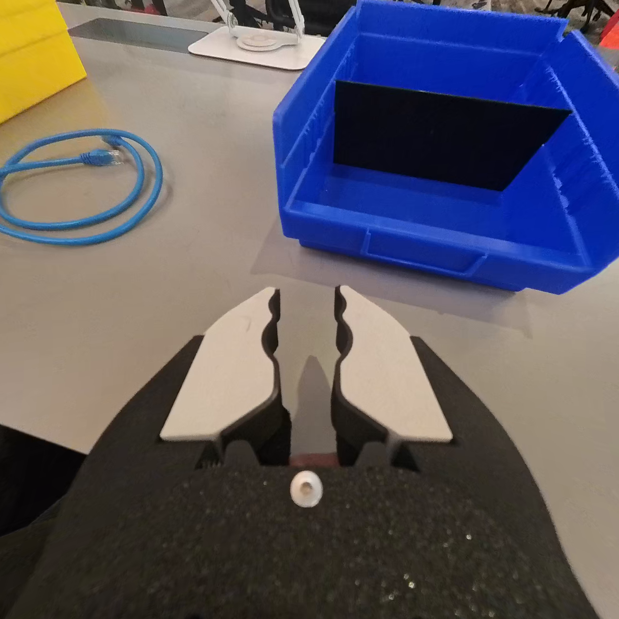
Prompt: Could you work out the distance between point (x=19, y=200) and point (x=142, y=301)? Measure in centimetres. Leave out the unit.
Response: 19.4

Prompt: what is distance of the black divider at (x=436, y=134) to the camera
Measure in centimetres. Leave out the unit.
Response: 24.5

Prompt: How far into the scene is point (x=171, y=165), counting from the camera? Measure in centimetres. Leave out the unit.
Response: 29.2

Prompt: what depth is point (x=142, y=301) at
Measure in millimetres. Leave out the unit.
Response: 200

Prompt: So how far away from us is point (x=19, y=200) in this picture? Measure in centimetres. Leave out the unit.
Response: 25.5

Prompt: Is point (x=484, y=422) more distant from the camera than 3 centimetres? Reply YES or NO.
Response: YES

